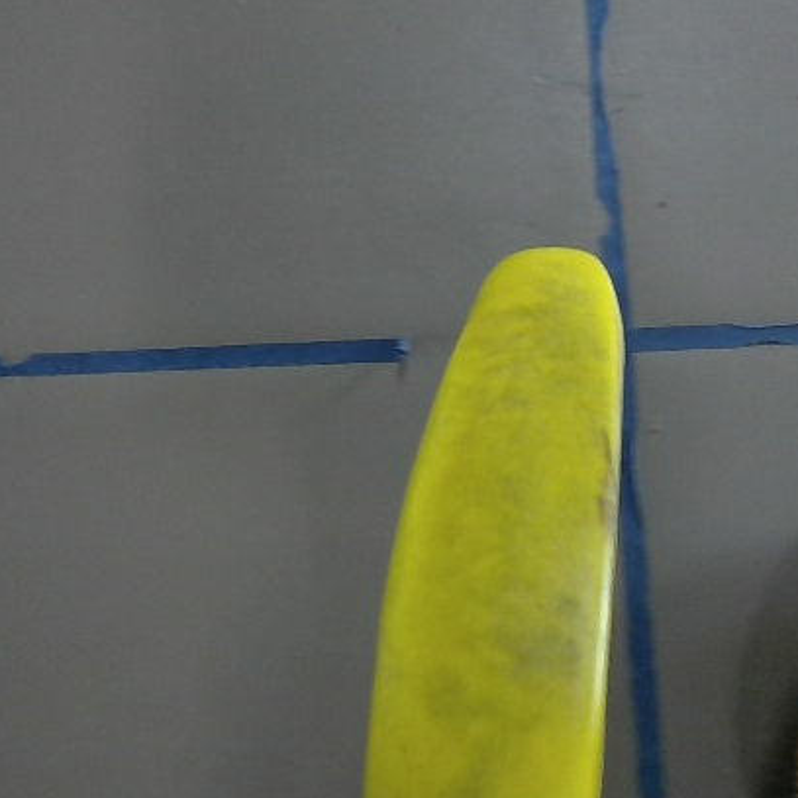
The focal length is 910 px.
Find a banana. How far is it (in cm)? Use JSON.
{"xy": [495, 622], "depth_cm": 13.0}
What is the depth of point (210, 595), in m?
0.379
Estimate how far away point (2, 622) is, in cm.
38.9
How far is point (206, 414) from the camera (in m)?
0.391
